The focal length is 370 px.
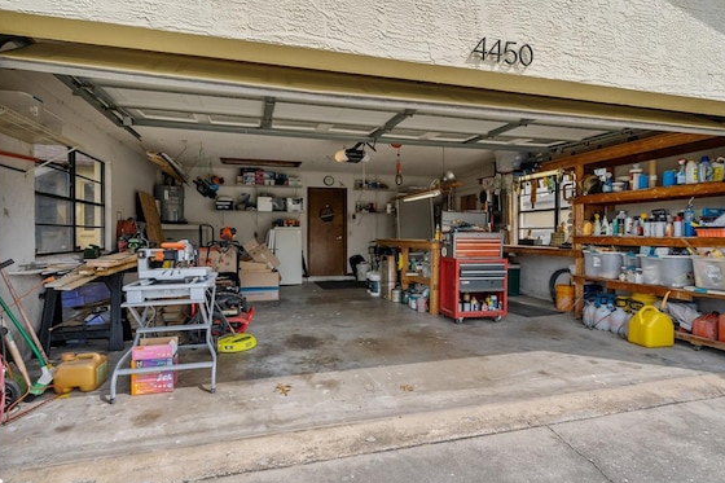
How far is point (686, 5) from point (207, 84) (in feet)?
10.3

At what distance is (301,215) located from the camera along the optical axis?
8876mm

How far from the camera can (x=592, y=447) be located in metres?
2.08

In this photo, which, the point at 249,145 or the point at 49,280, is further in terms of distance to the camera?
the point at 249,145

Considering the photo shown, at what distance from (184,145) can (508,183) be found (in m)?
5.50

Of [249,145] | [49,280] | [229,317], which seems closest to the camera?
[49,280]

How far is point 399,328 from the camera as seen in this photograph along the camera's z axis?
4.52 metres

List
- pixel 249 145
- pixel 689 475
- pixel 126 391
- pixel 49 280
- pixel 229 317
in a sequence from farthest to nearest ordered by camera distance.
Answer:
pixel 249 145
pixel 229 317
pixel 49 280
pixel 126 391
pixel 689 475

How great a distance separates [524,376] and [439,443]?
4.21 feet

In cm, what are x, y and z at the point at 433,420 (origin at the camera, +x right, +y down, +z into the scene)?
(44, 112, 233)

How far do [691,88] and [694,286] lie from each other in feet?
7.56

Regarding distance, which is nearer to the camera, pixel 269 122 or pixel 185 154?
pixel 269 122

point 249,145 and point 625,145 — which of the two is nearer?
point 625,145

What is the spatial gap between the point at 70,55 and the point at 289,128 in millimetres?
2174

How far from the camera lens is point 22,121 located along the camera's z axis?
271cm

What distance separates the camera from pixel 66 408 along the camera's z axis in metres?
2.48

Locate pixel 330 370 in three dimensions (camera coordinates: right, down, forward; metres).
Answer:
(-0.27, 1.09, 3.14)

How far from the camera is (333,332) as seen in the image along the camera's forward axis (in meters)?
4.35

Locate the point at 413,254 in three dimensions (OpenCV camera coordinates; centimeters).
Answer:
(86, 22, 626)

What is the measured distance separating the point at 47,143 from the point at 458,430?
419 centimetres

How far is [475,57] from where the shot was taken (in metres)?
2.11

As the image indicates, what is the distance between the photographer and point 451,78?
2259 mm

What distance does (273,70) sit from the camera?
240 centimetres
